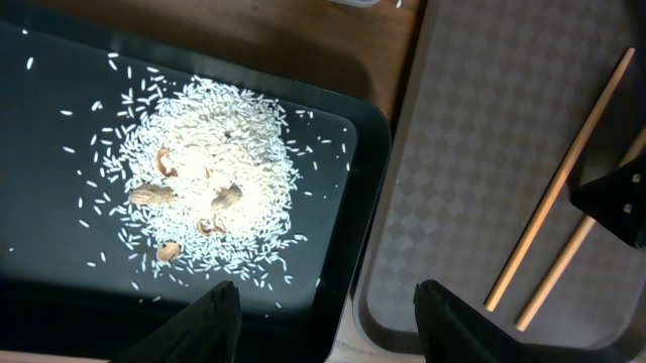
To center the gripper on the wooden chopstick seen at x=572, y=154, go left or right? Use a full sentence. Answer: To reach the wooden chopstick seen at x=572, y=154, the hand has to go right.
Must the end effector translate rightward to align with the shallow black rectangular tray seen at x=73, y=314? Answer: No
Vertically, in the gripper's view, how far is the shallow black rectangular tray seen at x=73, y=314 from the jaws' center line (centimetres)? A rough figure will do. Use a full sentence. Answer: Viewed through the wrist-mounted camera, the shallow black rectangular tray seen at x=73, y=314 is displaced vertically from the gripper's boresight by 10 cm down.
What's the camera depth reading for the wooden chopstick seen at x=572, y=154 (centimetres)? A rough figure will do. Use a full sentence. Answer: The camera is separated from the wooden chopstick seen at x=572, y=154 by 27 cm.
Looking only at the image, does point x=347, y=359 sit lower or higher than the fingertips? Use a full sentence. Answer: Point x=347, y=359 is lower in the image.
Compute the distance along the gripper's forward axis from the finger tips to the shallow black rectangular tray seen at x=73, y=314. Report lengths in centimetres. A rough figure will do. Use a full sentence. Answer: Depth-wise, along the approach, the shallow black rectangular tray seen at x=73, y=314 lies in front of the fingers by 8 cm.
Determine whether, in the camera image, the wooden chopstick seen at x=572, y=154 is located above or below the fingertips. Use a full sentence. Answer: In the camera image, the wooden chopstick seen at x=572, y=154 is above the fingertips.
